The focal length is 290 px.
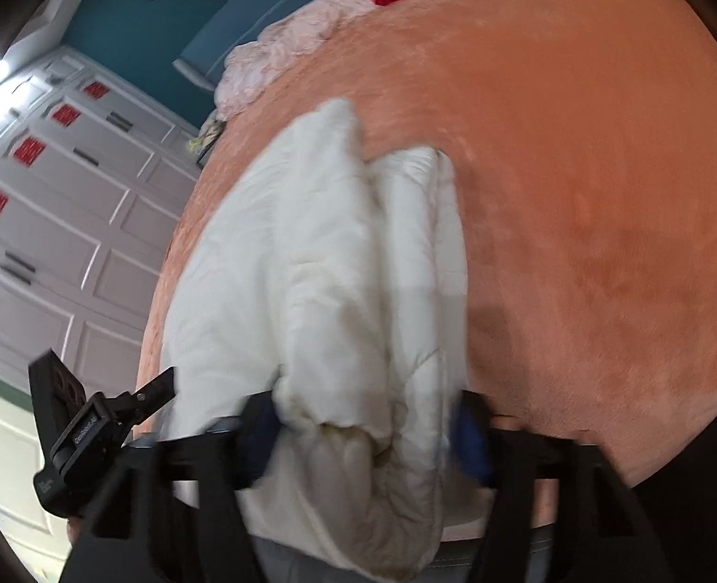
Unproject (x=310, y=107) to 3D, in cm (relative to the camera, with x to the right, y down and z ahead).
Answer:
(-9.5, -35.8, 47.7)

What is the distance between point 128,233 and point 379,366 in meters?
1.657

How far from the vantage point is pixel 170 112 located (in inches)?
61.26

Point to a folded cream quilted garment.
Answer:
(326, 288)

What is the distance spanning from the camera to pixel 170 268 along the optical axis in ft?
2.125

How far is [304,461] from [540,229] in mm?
159

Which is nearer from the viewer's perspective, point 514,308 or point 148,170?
point 514,308

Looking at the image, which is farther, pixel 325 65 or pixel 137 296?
pixel 137 296

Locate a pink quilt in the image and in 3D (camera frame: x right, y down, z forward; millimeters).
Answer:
(275, 58), at (-388, -1071, 967)

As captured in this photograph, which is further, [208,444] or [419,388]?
[419,388]

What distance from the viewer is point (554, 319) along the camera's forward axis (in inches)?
4.54

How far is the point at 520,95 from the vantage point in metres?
0.176

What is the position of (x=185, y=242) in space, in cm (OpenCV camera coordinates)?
(-44.5, -12.5, 63.9)

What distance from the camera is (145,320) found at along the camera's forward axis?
1.126 metres

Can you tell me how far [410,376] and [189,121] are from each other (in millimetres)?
2481

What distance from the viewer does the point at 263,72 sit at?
102.5 centimetres

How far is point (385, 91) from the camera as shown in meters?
0.318

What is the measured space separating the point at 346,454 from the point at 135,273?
61.36 inches

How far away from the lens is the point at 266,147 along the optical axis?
1.754ft
